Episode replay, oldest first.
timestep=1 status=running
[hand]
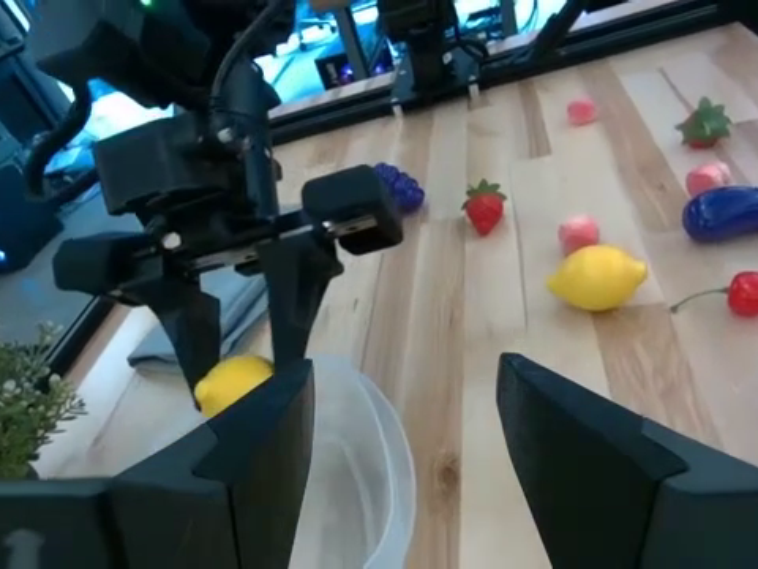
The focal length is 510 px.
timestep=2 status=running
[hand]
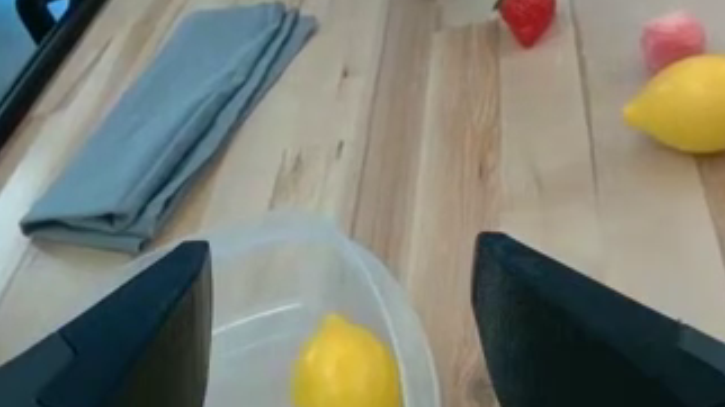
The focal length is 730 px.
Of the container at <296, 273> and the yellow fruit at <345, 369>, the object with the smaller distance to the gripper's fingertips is the yellow fruit.
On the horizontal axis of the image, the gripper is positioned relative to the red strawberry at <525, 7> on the left.
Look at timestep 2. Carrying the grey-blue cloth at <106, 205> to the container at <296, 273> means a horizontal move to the right in the frame.
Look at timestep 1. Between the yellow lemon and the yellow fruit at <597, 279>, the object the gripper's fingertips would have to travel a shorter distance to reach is the yellow lemon.
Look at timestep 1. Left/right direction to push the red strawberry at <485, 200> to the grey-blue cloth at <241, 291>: left.
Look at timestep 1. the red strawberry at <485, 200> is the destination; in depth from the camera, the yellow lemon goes farther
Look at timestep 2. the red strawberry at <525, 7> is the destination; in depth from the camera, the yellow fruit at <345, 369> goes farther
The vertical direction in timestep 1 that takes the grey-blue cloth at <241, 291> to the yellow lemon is down.
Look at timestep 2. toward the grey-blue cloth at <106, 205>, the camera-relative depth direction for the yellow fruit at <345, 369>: farther
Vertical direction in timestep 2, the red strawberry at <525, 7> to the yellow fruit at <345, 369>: down.
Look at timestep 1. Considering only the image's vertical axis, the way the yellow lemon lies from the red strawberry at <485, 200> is down.
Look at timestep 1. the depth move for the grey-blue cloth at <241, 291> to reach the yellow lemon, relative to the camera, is closer
